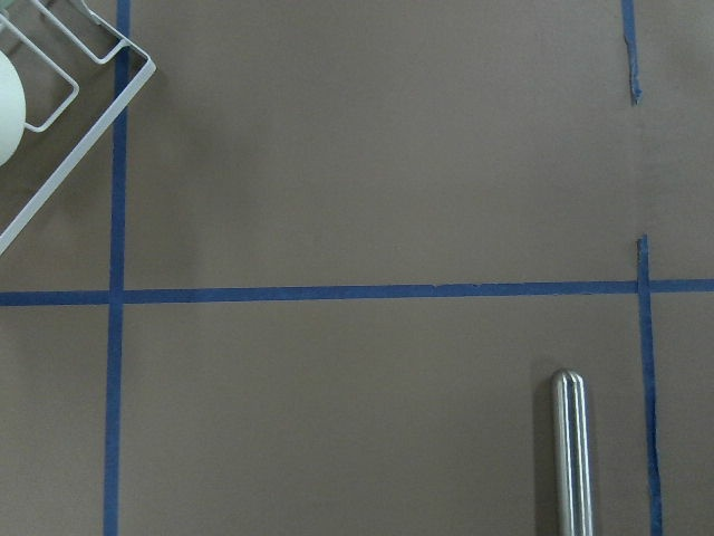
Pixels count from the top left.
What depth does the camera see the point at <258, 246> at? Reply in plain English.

I'd say 38.8 centimeters.

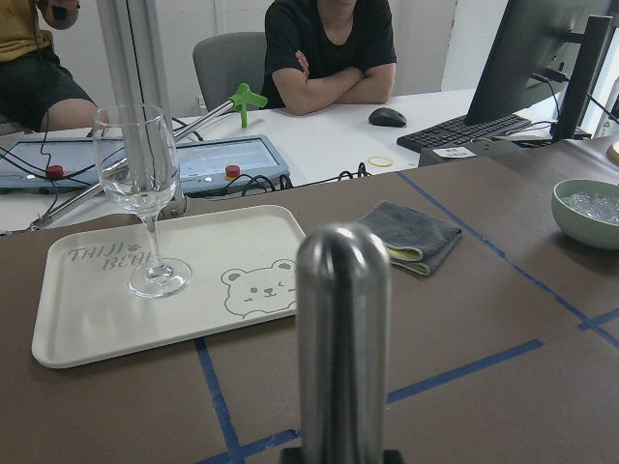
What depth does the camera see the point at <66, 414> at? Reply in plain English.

I'd say 37.2 centimeters.

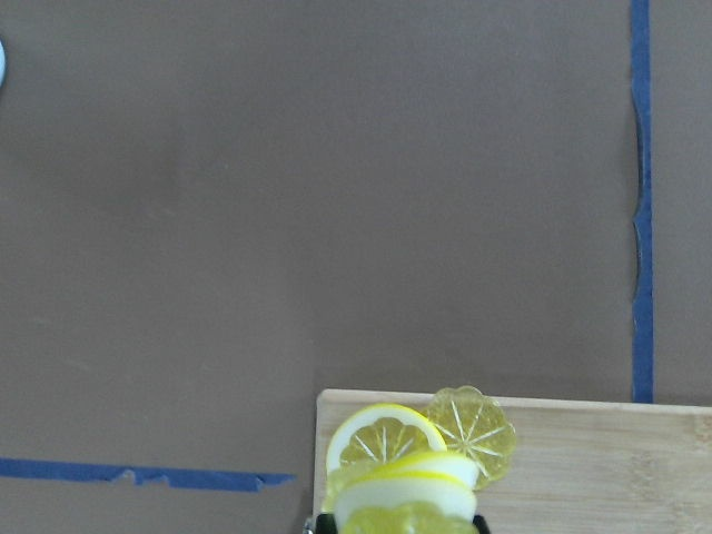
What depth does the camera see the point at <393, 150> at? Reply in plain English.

I'd say 28.0 centimeters.

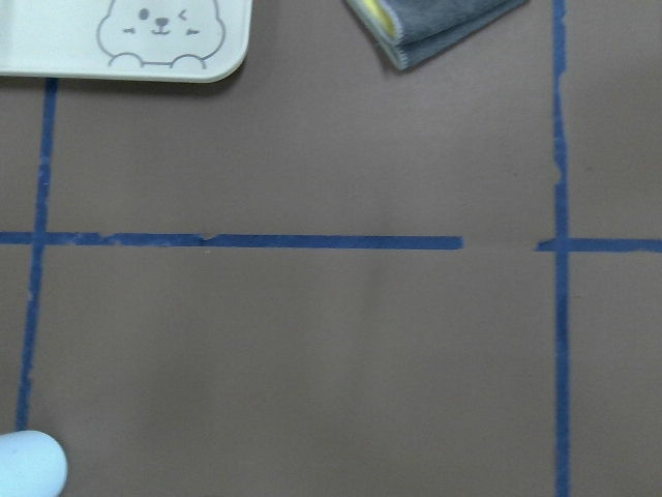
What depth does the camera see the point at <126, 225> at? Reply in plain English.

I'd say 36.7 centimeters.

